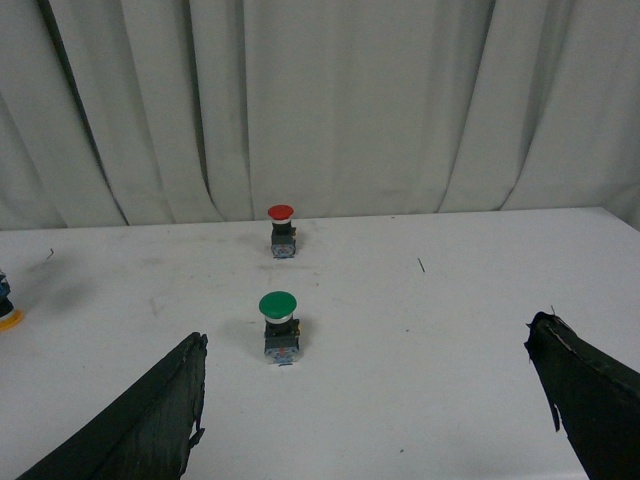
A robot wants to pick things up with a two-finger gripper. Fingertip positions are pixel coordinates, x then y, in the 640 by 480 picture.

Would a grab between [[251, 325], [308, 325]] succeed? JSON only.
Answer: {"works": true}

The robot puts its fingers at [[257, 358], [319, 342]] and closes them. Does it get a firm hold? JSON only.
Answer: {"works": false, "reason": "misses"}

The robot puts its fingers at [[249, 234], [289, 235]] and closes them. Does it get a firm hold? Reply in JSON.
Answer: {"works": false, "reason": "slips"}

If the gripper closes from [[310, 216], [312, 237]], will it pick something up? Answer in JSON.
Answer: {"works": false, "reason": "misses"}

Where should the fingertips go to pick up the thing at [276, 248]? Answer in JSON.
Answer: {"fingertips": [[260, 225], [306, 228]]}

